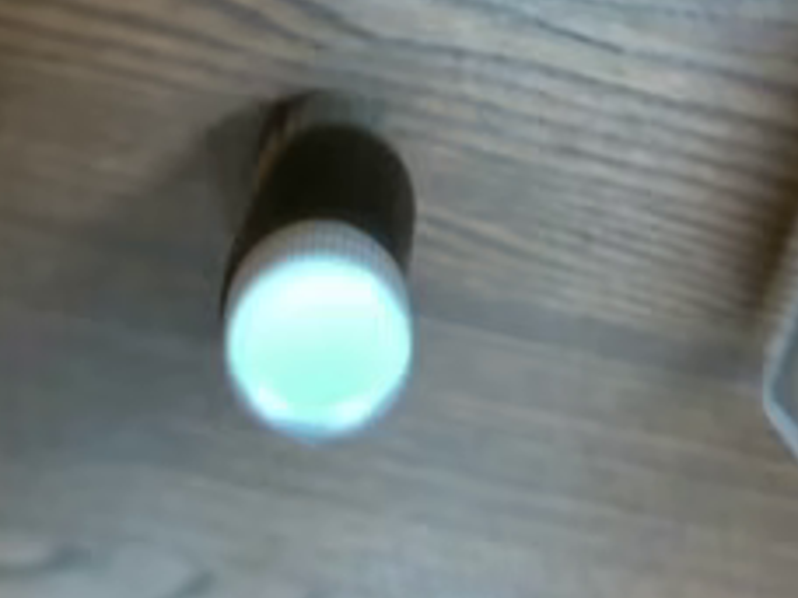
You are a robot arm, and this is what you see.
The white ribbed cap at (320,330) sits 17 centimetres from the camera.
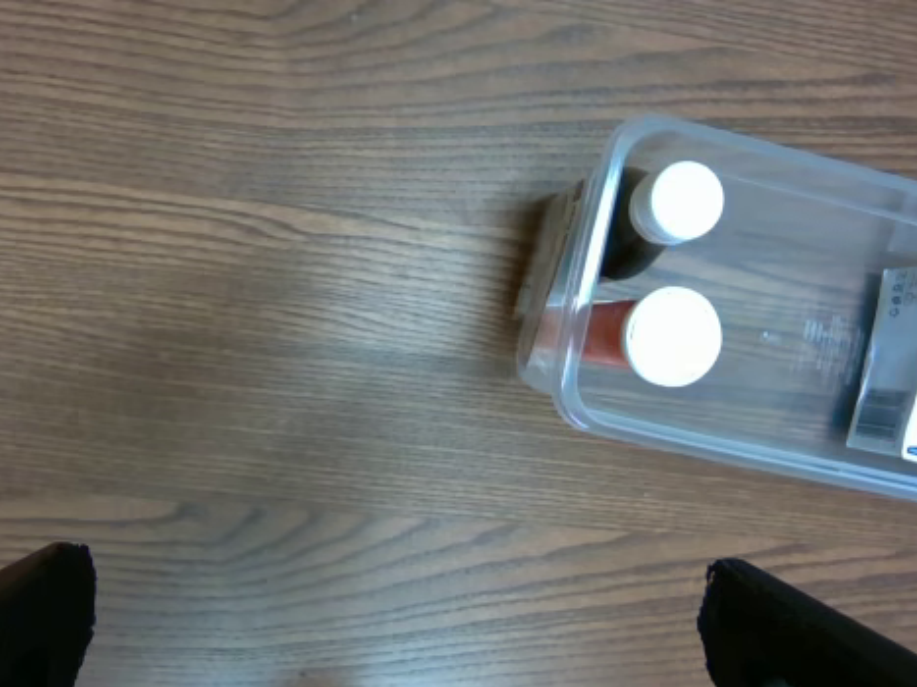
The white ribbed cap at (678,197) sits 24 centimetres from the camera.
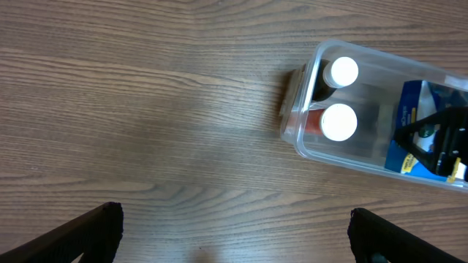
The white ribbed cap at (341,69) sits 24 centimetres from the camera.
